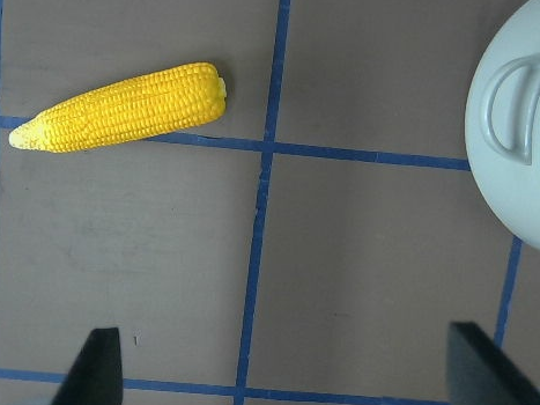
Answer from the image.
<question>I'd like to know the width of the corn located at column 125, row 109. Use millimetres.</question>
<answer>Probably around 47 millimetres.</answer>
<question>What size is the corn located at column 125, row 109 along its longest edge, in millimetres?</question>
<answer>About 186 millimetres, I think.</answer>
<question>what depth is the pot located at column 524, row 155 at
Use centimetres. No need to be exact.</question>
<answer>Roughly 35 centimetres from the viewpoint.</answer>
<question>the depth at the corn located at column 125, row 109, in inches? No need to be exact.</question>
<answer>Looks like 17 inches.</answer>
